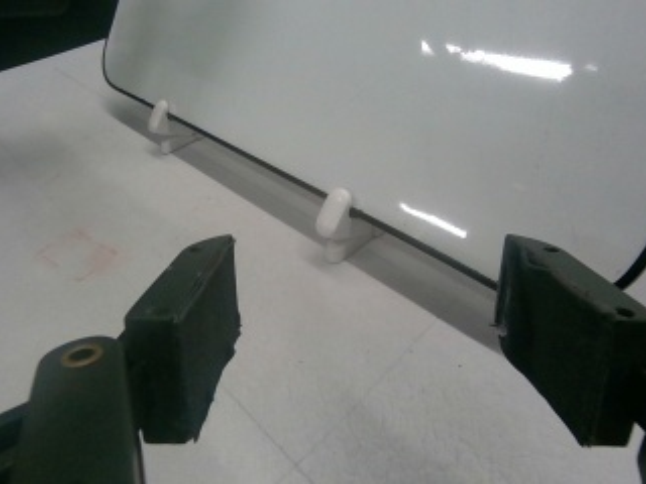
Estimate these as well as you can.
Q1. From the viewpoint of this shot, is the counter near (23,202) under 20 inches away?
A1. Yes.

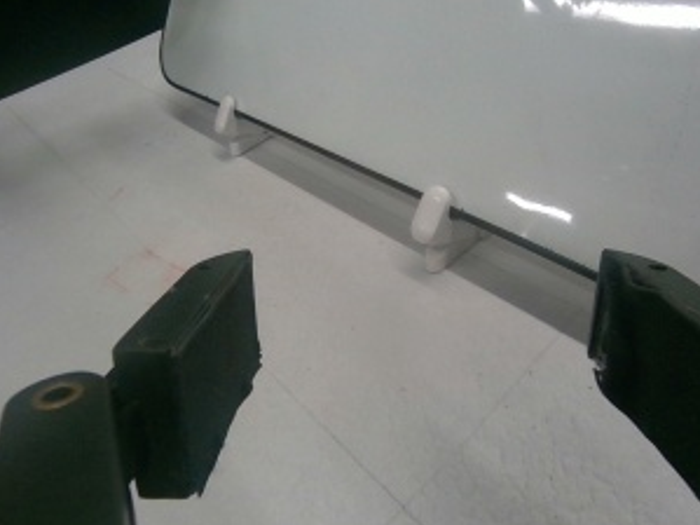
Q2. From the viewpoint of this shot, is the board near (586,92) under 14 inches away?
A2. Yes.

